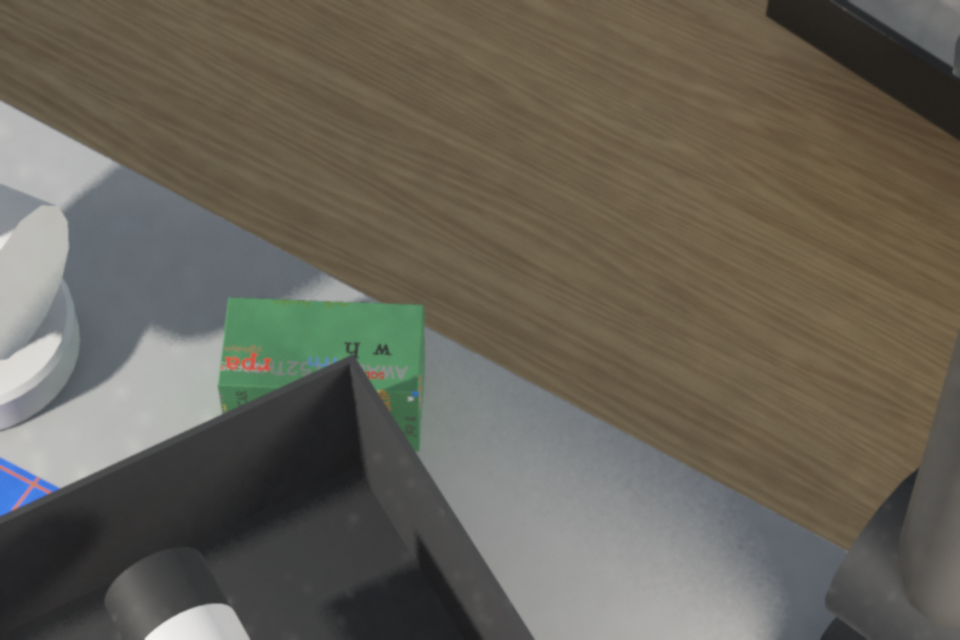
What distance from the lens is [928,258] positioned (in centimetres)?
233.2

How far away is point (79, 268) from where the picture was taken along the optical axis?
150.8 centimetres

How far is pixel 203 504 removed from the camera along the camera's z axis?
1361mm

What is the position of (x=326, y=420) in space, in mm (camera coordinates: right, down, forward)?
(-91, 60, 1361)

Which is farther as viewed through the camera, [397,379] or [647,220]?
[647,220]

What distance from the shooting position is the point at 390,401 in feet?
4.539

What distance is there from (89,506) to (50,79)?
1236 mm

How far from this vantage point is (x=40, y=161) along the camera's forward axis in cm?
155.8

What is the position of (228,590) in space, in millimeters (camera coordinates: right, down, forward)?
(-151, 162, 1372)

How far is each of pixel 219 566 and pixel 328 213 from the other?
3.312 ft

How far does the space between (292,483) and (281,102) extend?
109.8 cm

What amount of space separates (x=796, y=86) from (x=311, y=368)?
1197mm

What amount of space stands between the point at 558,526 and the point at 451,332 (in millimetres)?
884

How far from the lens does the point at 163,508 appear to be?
1341 millimetres

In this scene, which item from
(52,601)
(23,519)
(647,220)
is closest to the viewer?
(23,519)

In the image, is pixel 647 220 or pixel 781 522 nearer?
pixel 781 522

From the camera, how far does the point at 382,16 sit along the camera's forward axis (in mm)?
2509

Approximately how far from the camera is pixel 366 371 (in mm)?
1382

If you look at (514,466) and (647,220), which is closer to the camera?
(514,466)

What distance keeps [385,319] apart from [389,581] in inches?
6.31

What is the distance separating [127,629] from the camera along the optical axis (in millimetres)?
1240

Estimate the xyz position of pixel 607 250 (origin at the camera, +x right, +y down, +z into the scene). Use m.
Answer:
(0.130, -0.071, 2.334)

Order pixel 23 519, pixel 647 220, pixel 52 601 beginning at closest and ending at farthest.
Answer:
1. pixel 23 519
2. pixel 52 601
3. pixel 647 220
